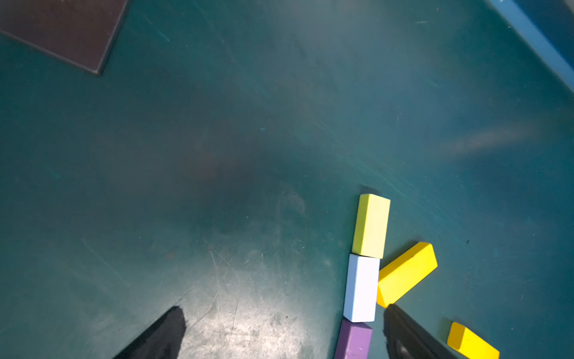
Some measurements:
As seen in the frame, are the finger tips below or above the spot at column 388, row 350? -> above
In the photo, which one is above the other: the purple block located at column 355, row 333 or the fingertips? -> the fingertips
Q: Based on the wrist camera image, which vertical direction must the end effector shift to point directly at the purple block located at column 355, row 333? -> down
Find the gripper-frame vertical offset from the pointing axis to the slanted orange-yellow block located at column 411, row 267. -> 8.5 cm down
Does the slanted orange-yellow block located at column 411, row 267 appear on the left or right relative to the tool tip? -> right
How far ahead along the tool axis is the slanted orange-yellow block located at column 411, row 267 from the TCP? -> 10.3 cm
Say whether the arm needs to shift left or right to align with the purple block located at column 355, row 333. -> right
